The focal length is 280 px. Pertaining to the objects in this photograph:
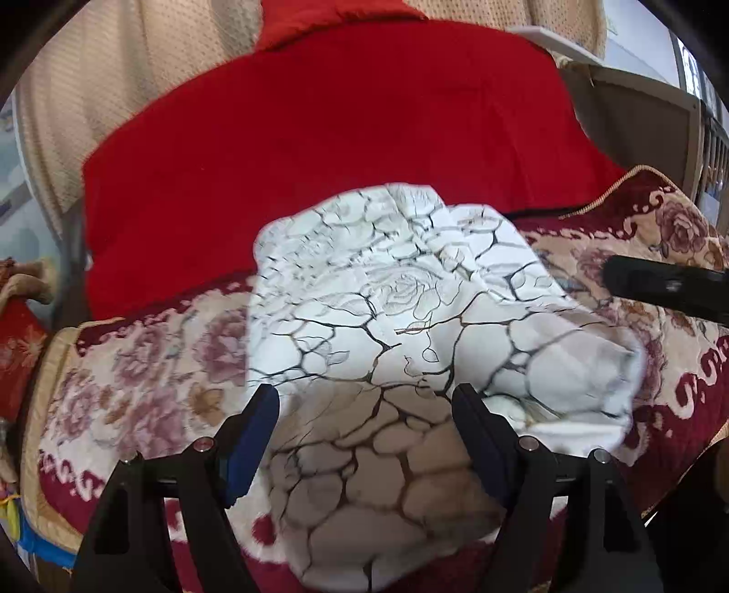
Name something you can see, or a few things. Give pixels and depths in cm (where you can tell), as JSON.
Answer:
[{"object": "white garment", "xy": [410, 328], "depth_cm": 15.0}, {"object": "beige textured curtain", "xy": [114, 68]}, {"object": "broad red cloth", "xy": [328, 137], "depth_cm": 45.9}]

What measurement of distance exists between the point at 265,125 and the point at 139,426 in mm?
566

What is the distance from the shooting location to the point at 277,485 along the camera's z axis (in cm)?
11.1

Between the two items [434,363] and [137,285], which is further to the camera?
[137,285]

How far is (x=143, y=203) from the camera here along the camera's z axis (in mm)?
478

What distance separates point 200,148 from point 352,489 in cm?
65.7

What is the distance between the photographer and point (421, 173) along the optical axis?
469 mm

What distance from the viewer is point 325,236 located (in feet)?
0.774

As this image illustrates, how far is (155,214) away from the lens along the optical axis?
18.98 inches

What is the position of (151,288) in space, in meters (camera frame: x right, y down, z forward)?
(-0.466, -0.055, 0.493)

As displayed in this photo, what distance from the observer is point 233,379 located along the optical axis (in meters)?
0.267

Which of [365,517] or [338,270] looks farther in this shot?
[338,270]

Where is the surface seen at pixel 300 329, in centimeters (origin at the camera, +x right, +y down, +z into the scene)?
(-3.9, 1.0, 17.3)

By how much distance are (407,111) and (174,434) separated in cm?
63.0

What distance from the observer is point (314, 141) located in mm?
460

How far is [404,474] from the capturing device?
0.303ft

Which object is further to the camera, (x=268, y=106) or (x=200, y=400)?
(x=268, y=106)
